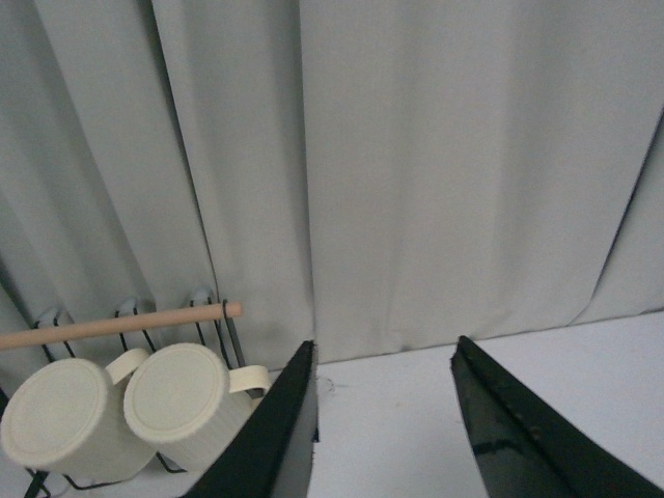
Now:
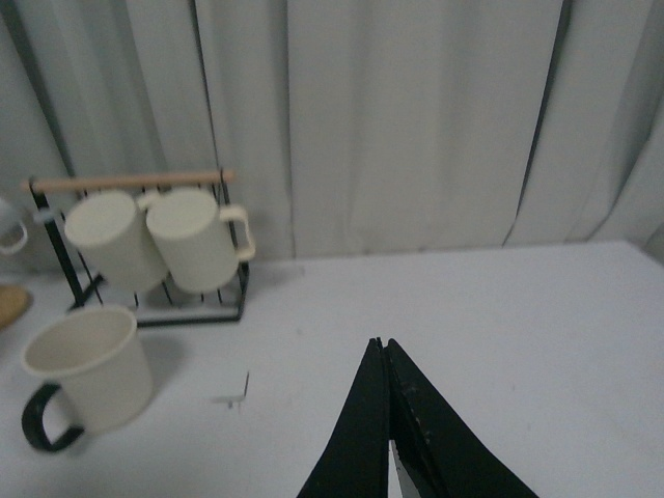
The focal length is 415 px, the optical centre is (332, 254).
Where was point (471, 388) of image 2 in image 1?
out of view
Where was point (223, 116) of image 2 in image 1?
[219, 222]
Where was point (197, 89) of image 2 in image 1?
[181, 193]
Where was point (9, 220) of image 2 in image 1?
out of view
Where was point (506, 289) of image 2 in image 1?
[597, 402]
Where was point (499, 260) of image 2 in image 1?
[572, 350]
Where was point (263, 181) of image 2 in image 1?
[276, 290]
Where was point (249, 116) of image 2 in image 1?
[254, 218]
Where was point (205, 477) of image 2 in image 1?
out of view
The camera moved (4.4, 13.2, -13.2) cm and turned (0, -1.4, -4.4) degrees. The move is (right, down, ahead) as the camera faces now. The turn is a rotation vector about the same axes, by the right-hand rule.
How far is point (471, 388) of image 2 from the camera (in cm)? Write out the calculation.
Same point in image 1: out of view, so can't triangulate
Estimated depth ≈ 42.3 cm
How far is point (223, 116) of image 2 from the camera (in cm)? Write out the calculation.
Same point in image 1: (219, 222)
Lens distortion: small
Without the rotation = (219, 222) rotated by (0, 1.4, 4.4) degrees = (233, 214)
Parallax in y = 214 − 116 = 98 px
Pixels from centre = 214 − 254 = -40 px
Depth = (focal length × move down − pixels from centre × move ahead) / parallax = (415 × 13.2 − (-40) × (-13.2)) / 98 = (5478 − 528) / 98 = 4950 / 98 = 50.5 cm
